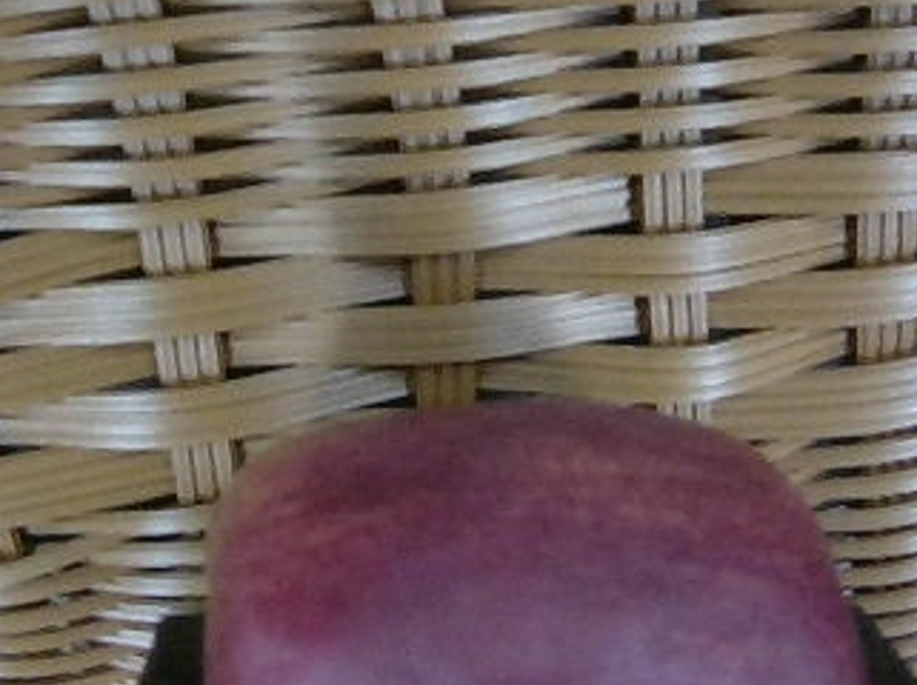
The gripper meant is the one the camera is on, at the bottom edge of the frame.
the red apple alignment move from the gripper axis:
0.0 cm right, 2.1 cm up
